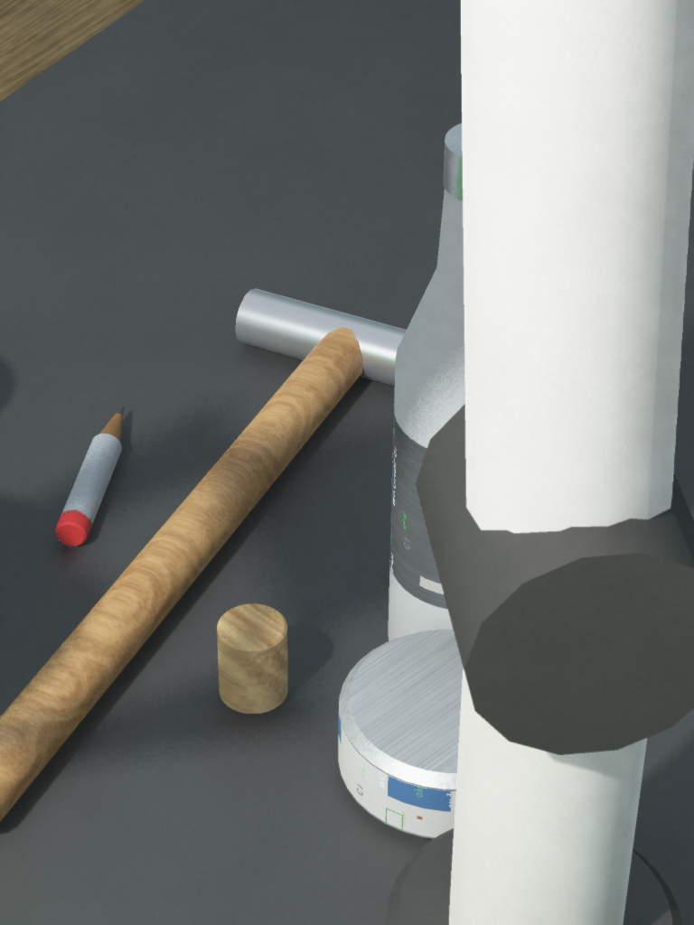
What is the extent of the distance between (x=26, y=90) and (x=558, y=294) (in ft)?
2.520

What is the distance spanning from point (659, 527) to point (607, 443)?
3.7 centimetres

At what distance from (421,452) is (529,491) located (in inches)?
8.74

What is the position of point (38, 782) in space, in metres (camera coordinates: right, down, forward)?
(-0.117, 0.122, 0.832)

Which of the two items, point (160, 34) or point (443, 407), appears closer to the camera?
point (443, 407)

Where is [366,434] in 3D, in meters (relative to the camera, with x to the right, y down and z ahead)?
(0.009, -0.013, 1.006)

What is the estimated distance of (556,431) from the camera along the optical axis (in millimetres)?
576

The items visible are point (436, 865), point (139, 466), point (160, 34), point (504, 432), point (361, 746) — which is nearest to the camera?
point (504, 432)

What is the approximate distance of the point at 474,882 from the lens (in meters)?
0.701

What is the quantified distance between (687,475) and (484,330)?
43.1cm

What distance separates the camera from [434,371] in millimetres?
792

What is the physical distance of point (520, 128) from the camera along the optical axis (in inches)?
20.64

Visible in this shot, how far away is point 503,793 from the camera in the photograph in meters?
0.667

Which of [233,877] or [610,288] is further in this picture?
[233,877]

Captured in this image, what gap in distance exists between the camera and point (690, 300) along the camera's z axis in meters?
1.095

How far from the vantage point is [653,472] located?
0.595 m

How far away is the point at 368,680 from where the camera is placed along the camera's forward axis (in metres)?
0.827
